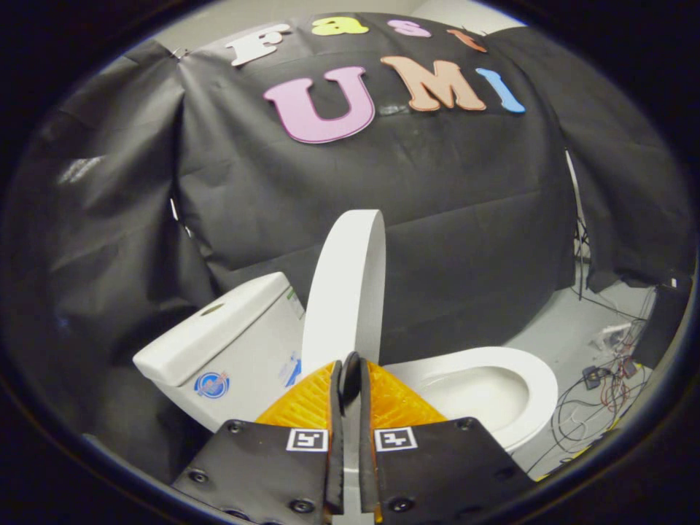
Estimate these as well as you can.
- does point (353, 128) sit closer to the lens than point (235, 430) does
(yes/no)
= No
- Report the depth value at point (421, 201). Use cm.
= 62.9
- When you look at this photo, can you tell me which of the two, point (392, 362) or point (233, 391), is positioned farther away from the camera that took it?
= point (392, 362)
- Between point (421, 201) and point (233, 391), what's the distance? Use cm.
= 65.1
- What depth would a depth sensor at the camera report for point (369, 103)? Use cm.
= 53.9
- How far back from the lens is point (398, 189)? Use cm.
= 61.9
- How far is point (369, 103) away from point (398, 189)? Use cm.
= 31.4
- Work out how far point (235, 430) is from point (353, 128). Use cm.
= 71.2
